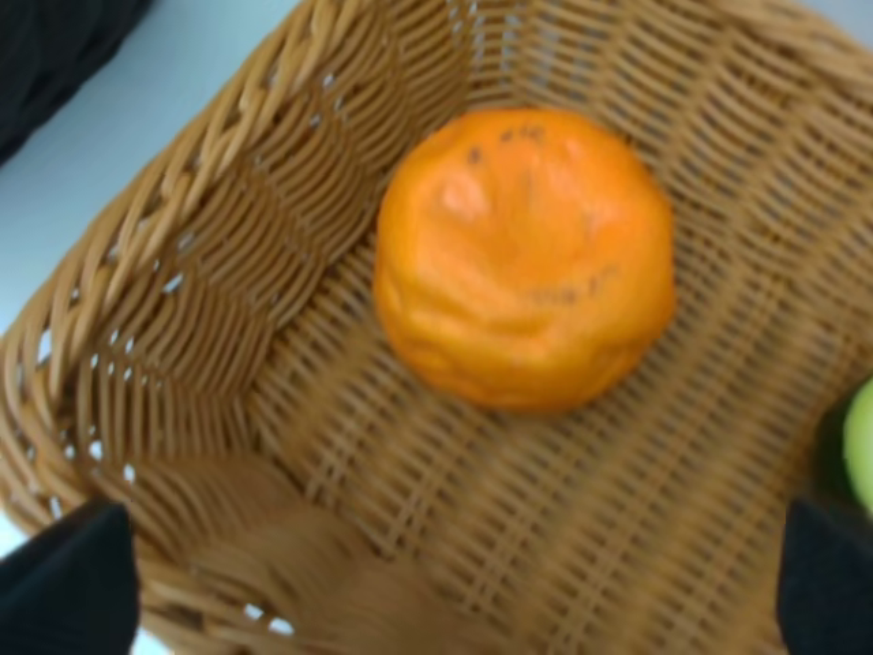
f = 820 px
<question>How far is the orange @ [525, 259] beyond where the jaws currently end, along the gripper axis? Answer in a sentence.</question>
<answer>Along the tool axis, the orange @ [525, 259] sits beyond the tool tip by 2.5 in.</answer>
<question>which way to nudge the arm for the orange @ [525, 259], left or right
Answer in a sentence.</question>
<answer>Horizontally, the orange @ [525, 259] is offset from the gripper to the right.</answer>
